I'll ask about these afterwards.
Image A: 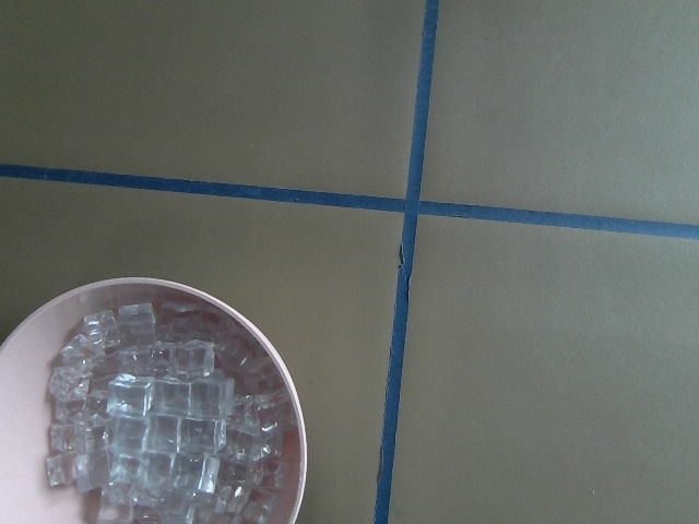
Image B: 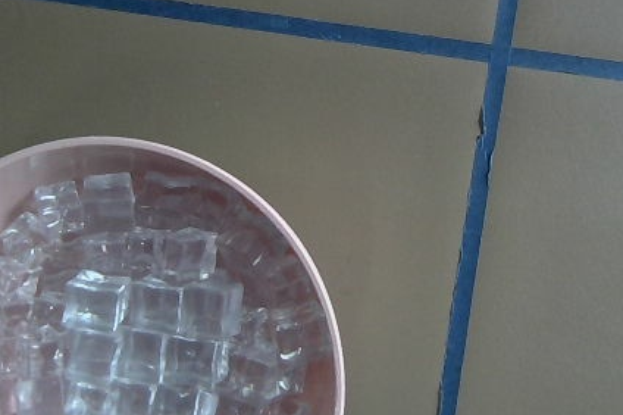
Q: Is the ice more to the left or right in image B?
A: left
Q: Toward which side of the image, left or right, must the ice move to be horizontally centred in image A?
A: right
